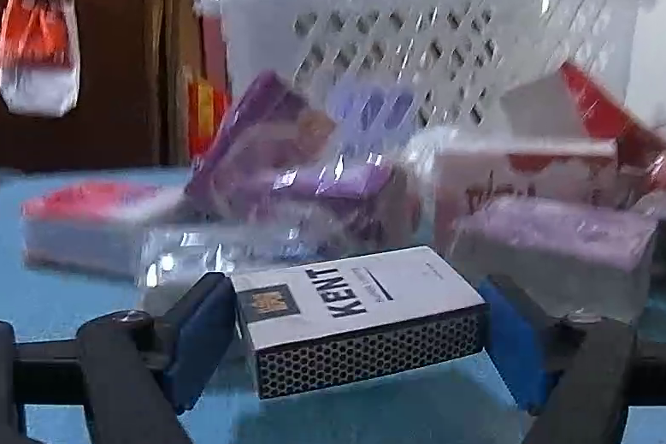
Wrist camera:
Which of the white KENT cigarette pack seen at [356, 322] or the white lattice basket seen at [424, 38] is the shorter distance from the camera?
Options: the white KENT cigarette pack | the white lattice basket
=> the white KENT cigarette pack
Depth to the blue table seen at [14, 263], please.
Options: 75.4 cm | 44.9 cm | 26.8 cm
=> 26.8 cm
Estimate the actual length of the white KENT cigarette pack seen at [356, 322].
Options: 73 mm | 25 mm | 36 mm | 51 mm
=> 51 mm
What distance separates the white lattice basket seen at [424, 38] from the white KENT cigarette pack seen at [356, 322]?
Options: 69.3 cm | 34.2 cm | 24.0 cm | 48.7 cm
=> 24.0 cm
